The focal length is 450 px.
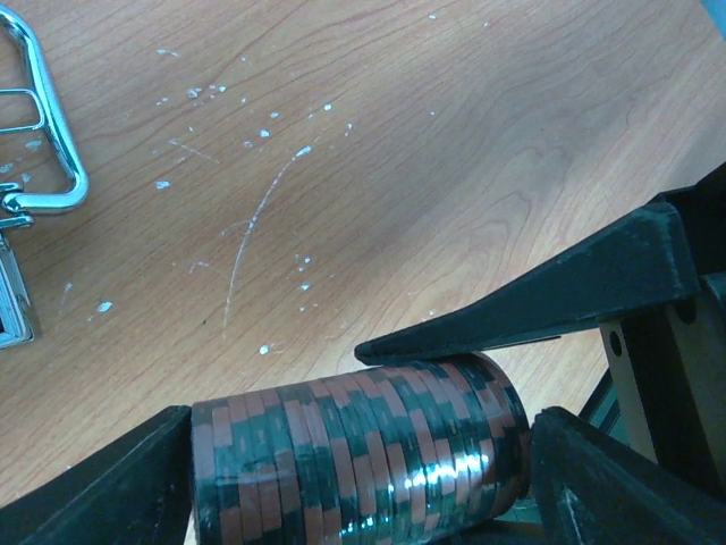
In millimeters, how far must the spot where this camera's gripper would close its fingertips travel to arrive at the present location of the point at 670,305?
72

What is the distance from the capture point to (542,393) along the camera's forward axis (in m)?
0.304

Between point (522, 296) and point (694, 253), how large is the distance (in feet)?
0.114

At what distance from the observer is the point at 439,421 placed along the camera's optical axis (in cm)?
9.1

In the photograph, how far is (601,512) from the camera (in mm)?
68

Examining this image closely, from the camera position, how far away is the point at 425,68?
0.306 meters

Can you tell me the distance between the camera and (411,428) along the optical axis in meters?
0.089

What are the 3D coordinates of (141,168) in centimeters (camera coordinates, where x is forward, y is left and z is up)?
(22.8, 11.3, 5.4)

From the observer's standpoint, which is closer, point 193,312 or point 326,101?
point 193,312

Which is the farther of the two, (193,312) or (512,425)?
(193,312)

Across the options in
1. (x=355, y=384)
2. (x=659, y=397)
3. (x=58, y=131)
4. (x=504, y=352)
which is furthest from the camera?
(x=504, y=352)

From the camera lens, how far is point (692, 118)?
0.415 meters

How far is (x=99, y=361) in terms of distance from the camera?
20.8 centimetres

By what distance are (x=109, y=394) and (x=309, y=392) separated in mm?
160

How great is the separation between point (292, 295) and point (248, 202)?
0.186 feet

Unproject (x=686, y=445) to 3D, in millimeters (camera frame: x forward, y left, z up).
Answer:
(115, -85, -45)

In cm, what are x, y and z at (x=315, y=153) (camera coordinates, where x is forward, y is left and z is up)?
(26.5, 2.6, 7.2)

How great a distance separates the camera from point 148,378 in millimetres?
215

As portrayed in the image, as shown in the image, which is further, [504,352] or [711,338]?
[504,352]

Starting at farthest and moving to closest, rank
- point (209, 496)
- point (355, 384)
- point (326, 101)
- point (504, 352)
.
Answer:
point (504, 352) > point (326, 101) > point (355, 384) > point (209, 496)

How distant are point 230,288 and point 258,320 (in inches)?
0.87

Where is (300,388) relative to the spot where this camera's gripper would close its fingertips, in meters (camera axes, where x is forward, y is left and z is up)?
(0.001, 0.014, 0.010)

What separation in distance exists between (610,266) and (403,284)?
18.8 centimetres

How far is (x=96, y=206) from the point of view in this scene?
0.713 ft

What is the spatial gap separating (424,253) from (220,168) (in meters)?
0.132

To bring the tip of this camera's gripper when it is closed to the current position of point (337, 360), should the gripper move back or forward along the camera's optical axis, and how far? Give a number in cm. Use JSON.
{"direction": "forward", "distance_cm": 15.6}

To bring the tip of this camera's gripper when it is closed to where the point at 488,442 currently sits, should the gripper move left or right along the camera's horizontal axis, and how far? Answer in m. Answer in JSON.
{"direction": "right", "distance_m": 0.025}
